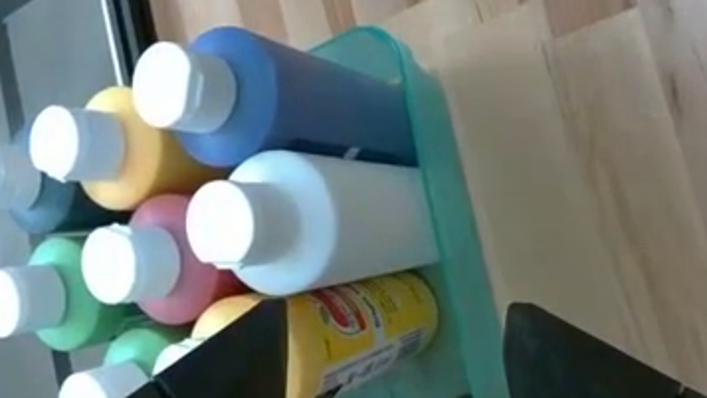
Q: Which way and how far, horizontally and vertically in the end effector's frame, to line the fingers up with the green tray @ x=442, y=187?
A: Move 0.033 m right and 0.024 m down.
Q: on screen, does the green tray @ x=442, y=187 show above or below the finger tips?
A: The green tray @ x=442, y=187 appears above the finger tips in the image.
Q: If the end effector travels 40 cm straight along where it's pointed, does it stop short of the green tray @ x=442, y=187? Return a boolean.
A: False
